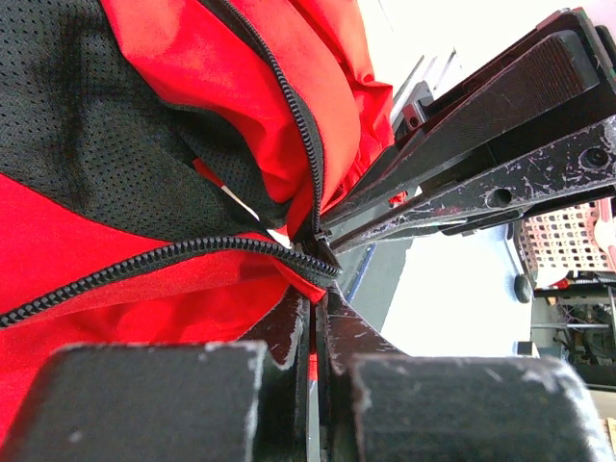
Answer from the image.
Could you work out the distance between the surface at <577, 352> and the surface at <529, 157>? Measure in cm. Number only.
543.1
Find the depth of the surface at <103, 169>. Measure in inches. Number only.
6.8
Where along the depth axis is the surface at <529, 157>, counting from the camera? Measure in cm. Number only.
13.8
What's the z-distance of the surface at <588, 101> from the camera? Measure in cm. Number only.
13.2
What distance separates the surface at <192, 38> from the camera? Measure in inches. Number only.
6.9
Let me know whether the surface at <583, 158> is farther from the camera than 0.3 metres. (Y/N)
N
